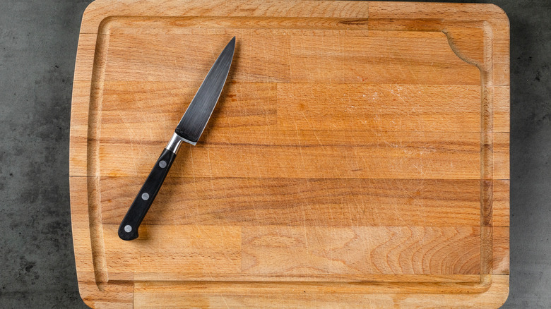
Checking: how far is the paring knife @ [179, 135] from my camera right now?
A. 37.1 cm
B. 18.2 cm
A
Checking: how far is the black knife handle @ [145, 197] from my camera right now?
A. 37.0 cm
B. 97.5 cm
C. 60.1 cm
A
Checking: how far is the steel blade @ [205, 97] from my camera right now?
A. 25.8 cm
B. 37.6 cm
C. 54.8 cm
B
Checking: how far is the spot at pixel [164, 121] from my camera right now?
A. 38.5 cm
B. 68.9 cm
A
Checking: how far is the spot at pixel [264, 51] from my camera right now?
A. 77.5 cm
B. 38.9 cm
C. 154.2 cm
B
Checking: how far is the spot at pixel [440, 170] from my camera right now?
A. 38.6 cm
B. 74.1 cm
A
